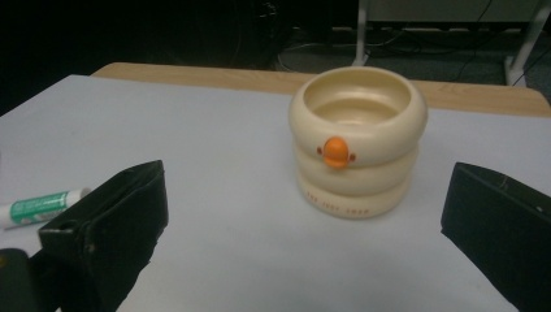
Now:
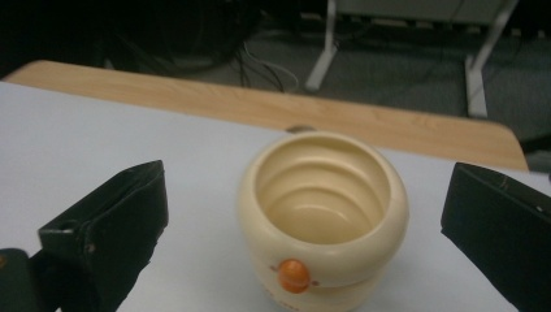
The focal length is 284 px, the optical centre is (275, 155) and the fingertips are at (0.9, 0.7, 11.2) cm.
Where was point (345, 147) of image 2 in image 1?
[376, 81]
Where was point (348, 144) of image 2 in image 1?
[378, 75]
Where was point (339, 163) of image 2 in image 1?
[371, 97]
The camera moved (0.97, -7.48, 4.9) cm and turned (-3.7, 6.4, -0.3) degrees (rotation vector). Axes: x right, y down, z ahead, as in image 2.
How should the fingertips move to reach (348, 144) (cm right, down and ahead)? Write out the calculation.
Same point in image 1: (378, 75)
Lens distortion: small
Without the rotation = (378, 75) rotated by (3.7, -6.4, 0.3) degrees = (345, 58)
Disparity in y = 58 − 144 = -86 px
Pixels from centre = 58 − 155 = -97 px
Depth = (focal length × move down − pixels from centre × move ahead) / disparity = (284 × (-7.48) − (-97) × 4.9) / (-86) = (-2124.32 − (-475.3)) / (-86) = -1649.02 / (-86) = 19.2 cm
Right of the camera = (x − centre x) × depth / focal length = (348 − 275) × 19.2 / 284 = 4.9 cm
Down from the camera = (y − centre y) × depth / focal length = (144 − 155) × 19.2 / 284 = -0.7 cm
From the fingertips = (right, down, depth) − fingertips = (4.9, -0.7, 19.2) − (0.9, 0.7, 11.2) = (4.0, -1.4, 8.0) cm
Is that point where the fingertips would close? no
